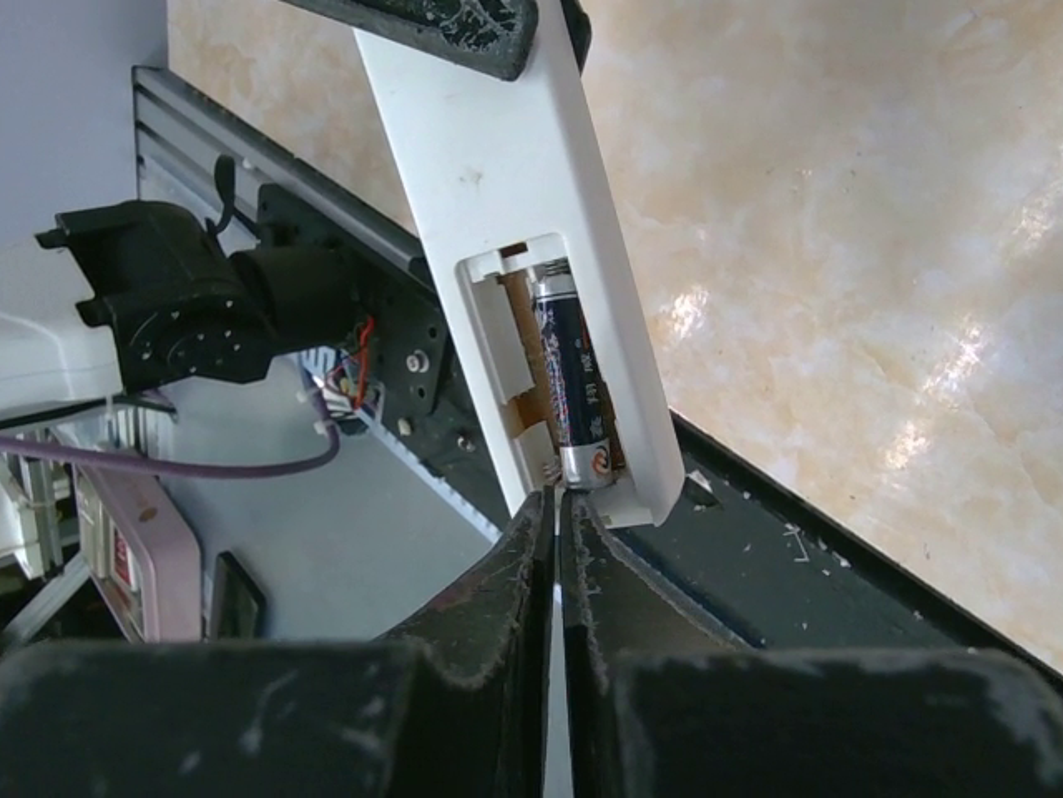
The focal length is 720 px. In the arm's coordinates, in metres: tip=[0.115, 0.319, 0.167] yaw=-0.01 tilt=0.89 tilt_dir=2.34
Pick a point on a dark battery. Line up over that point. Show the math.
Dark battery: at (568, 356)
Spot straight below the gripper: (843, 370)
Gap right in the picture ~ 0.002 m
Gap up in the picture ~ 0.031 m
Picture right, in the arm's axes = (cos(yaw), sin(yaw)) = (cos(-0.01), sin(-0.01)) = (1.000, -0.010)
Picture up, in the arm's axes = (-sin(yaw), cos(yaw)) = (0.010, 1.000)
Move = gap right * picture right + gap up * picture up = 0.002 * (1.000, -0.010) + 0.031 * (0.010, 1.000) = (0.002, 0.031) m
Goal = tip + move = (0.115, 0.319) + (0.002, 0.031) = (0.117, 0.350) m
Distance to move = sqrt(0.002**2 + 0.031**2) = 0.031 m
Lined up before moving (within 0.02 m)? 0.031 >= 0.02, so no
